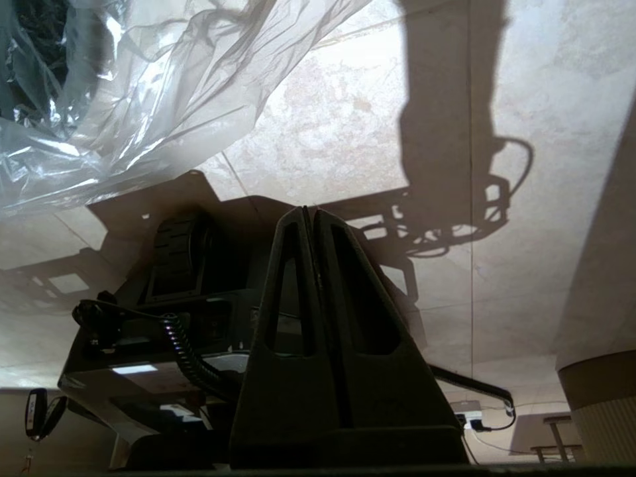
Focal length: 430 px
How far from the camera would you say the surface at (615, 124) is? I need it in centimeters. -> 54.8cm
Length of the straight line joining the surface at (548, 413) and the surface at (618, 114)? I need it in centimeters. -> 126.4cm
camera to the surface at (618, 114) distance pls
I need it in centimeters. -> 53.7cm
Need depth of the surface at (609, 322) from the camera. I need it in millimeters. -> 973mm
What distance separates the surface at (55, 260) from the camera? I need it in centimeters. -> 73.5cm
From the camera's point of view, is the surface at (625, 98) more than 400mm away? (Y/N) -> Y
